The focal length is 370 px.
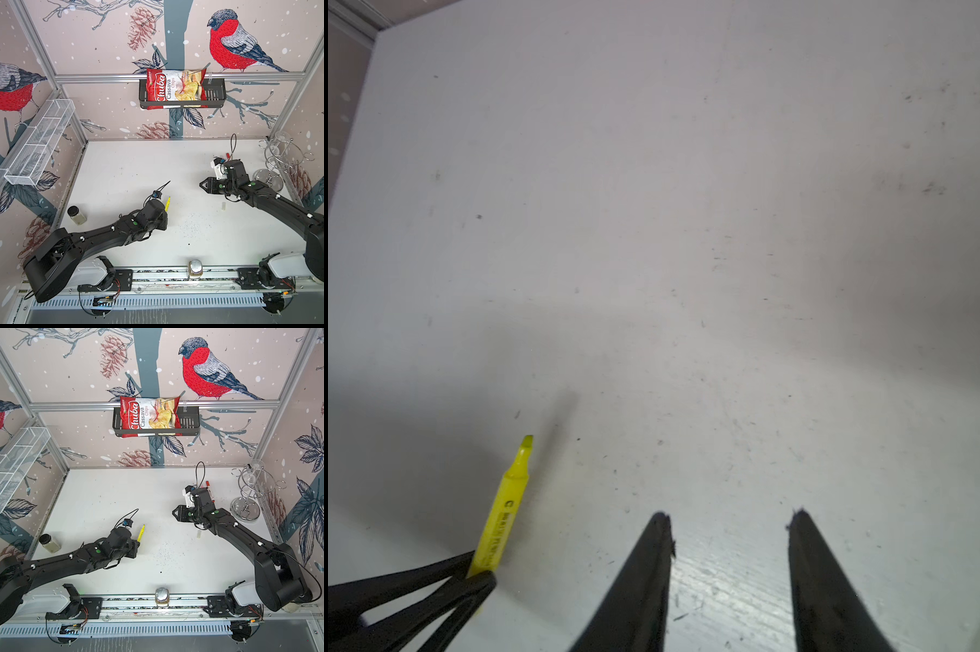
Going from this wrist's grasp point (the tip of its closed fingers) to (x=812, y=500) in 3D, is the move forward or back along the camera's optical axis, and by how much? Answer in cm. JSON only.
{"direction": "forward", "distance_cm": 9.6}

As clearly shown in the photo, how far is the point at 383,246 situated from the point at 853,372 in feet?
1.73

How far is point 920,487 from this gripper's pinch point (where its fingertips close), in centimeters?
13.5

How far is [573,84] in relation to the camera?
356 millimetres

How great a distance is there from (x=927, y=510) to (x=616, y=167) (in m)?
0.30

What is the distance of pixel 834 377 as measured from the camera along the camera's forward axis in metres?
0.19

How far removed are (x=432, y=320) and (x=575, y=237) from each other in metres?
0.19

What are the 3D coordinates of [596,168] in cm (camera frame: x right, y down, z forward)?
(-4.4, -12.4, 32.2)

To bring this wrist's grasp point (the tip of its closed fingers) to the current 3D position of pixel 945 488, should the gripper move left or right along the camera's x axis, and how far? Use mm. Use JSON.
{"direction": "right", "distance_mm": 123}

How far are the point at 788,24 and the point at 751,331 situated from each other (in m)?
0.20

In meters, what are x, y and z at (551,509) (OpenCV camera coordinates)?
(-0.071, 0.126, 0.294)

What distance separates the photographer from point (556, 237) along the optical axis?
33.6 centimetres

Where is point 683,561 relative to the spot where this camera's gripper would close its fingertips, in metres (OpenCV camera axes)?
(0.001, 0.086, 0.135)

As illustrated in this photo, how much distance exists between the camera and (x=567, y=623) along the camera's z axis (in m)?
0.27

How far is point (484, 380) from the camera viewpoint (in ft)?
1.17

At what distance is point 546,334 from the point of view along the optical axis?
1.065 feet

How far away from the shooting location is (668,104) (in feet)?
0.95

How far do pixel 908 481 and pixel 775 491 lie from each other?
71 mm

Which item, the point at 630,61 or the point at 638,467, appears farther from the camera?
the point at 630,61

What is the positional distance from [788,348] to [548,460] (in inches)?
7.93

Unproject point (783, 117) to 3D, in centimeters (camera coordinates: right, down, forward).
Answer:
(8.8, -13.1, 23.1)

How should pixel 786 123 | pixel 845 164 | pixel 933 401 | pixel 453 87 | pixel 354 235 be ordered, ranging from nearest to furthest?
pixel 933 401
pixel 845 164
pixel 786 123
pixel 453 87
pixel 354 235

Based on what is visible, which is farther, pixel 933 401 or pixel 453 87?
pixel 453 87

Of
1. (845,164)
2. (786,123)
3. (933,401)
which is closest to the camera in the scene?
(933,401)

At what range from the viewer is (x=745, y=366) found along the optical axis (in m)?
0.22

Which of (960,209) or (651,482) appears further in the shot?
(651,482)

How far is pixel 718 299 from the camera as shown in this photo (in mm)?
240
